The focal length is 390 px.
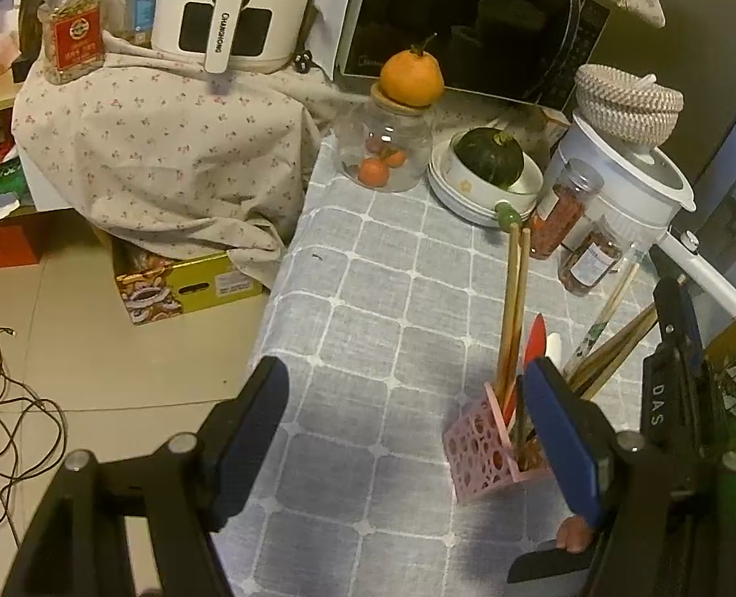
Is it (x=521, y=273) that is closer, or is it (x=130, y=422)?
(x=521, y=273)

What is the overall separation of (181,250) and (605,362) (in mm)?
628

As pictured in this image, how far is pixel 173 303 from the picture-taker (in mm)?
652

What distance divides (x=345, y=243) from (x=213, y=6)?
0.34 m

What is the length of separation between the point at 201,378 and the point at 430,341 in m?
0.44

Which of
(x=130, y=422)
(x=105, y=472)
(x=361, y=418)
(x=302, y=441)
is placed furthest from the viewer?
(x=130, y=422)

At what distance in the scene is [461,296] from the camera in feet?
1.46

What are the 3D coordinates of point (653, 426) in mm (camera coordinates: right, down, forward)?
(113, 56, 123)

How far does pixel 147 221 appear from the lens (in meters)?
0.55

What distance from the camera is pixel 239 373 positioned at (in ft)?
2.17

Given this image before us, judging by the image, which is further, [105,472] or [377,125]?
[377,125]

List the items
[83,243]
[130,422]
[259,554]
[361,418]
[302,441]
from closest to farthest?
1. [259,554]
2. [302,441]
3. [361,418]
4. [130,422]
5. [83,243]

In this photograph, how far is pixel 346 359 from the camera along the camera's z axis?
1.191ft

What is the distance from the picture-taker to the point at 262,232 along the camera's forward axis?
0.64 meters

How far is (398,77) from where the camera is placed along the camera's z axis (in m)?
0.41

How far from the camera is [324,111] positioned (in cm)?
54.4

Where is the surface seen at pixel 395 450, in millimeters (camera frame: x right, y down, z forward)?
(21, 131, 319)

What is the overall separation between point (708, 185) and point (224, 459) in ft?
2.69

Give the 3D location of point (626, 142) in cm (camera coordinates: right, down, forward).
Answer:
(36.6, -21.7, 44.0)

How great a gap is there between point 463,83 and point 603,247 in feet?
1.10

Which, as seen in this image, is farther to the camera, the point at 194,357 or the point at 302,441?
the point at 194,357

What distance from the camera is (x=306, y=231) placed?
465 mm
